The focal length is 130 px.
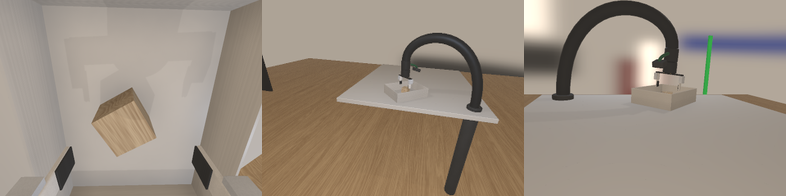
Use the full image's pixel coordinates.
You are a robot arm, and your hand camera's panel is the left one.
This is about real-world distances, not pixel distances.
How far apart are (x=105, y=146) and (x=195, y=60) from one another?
165mm

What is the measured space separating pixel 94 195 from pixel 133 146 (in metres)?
0.133

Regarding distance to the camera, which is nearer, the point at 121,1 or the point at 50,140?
the point at 121,1

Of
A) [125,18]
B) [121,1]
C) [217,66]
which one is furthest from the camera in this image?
[217,66]

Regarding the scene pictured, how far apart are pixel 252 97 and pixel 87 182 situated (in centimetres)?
24.4

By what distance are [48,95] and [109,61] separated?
77 millimetres

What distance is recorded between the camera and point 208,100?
0.176 meters

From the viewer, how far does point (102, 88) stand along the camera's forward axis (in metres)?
0.166

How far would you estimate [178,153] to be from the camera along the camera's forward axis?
0.668ft

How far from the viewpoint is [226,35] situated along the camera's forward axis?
0.489 ft

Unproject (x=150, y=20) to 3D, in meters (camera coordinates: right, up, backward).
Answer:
(0.021, 0.083, -0.143)

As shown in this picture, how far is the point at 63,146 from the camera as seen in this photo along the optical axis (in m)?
0.185

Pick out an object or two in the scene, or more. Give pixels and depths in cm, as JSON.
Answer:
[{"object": "bin", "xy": [149, 54], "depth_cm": 15.5}, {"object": "block", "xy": [124, 123], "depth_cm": 13.0}]

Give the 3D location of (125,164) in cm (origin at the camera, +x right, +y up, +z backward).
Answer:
(-0.7, -10.4, -20.8)

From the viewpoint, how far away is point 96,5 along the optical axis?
13.2 centimetres

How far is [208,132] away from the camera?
18.0cm

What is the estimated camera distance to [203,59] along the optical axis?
0.520 feet
